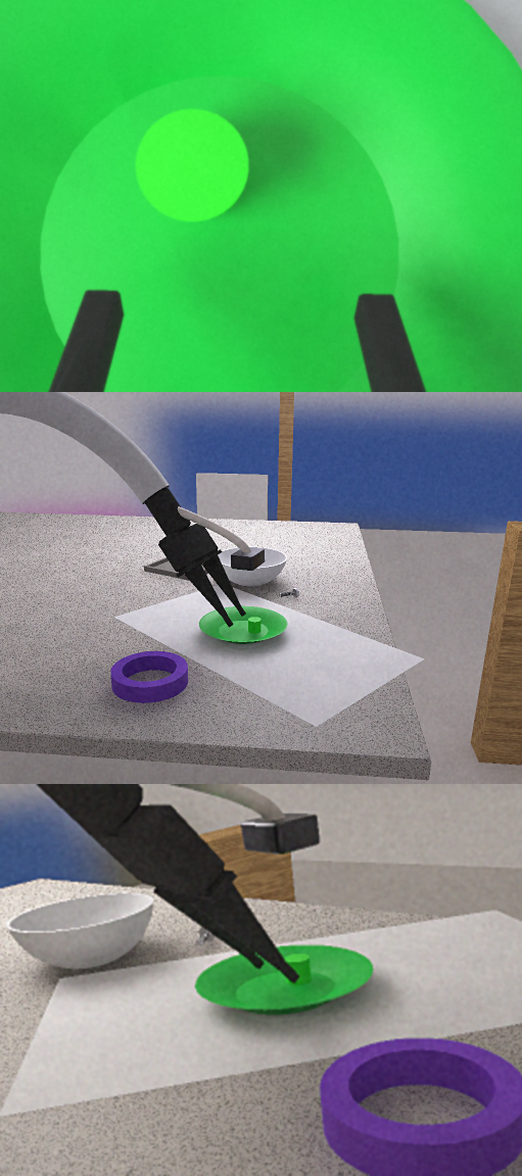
> How much distance separates the camera from pixel (196, 197)? Answer in millimeters.
approx. 94 mm
> What's the camera depth reading for the plate located at (267, 285)? Answer in millimeters.
approx. 116 mm
> I'd like to know which is nearer the camera: the cylinder located at (192, 165) or pixel (387, 119).
the cylinder located at (192, 165)
> In this picture, how far from the camera is pixel (403, 234)? Answer in millimeters.
approx. 118 mm
